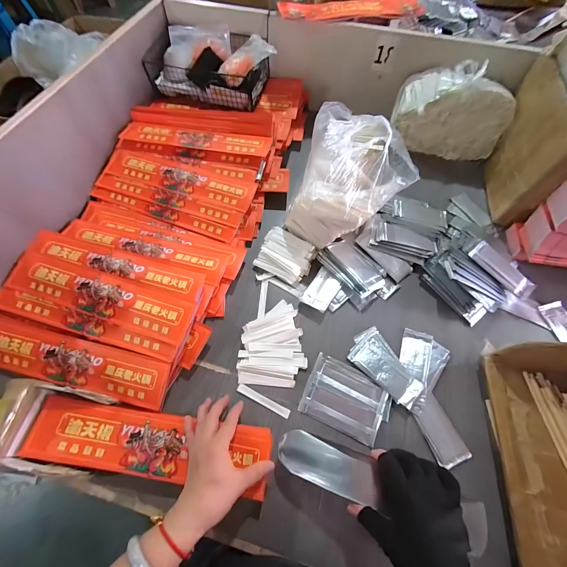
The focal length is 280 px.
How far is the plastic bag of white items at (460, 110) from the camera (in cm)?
67.8
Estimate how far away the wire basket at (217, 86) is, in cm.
69.1
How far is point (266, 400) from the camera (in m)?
0.448
